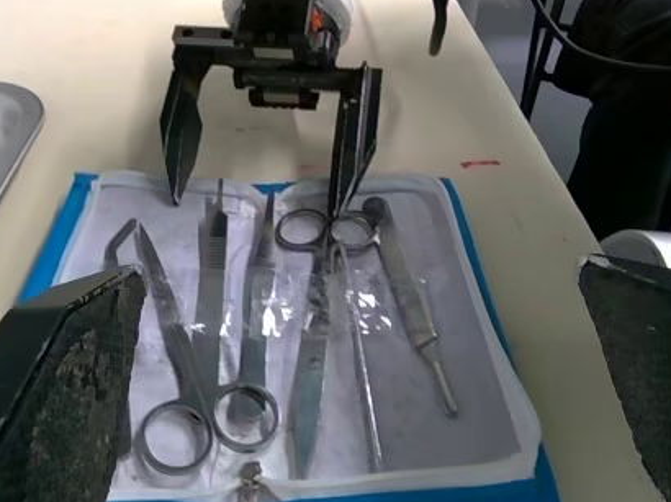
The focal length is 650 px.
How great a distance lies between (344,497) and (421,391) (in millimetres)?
47

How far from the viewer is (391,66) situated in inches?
16.11

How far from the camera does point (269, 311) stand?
0.253 meters

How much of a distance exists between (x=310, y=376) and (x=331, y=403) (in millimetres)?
13

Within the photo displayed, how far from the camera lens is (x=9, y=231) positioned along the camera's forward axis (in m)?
0.286

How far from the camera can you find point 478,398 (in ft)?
0.745

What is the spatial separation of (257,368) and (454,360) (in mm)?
71

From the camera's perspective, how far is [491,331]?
9.84 inches

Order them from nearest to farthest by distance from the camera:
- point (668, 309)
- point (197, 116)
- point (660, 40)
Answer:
point (668, 309), point (197, 116), point (660, 40)

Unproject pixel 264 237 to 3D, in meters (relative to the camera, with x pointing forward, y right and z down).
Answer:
(0.284, -0.032, -0.006)

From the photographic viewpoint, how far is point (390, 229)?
11.43 inches

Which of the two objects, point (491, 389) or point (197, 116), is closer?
point (491, 389)

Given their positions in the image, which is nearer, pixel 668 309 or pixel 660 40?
pixel 668 309

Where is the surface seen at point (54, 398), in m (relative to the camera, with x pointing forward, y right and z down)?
(0.067, -0.030, 0.016)

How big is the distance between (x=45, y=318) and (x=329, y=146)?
0.277 metres

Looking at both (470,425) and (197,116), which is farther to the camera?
(197,116)

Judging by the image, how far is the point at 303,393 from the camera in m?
0.227

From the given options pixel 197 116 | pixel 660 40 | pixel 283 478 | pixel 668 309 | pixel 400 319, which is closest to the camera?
pixel 668 309

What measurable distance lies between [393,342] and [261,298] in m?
0.055

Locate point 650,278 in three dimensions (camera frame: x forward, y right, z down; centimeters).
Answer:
(8.7, 4.2, 0.4)

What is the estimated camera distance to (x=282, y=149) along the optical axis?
1.106ft

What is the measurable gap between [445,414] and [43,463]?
0.175 metres

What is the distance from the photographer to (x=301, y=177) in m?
0.320
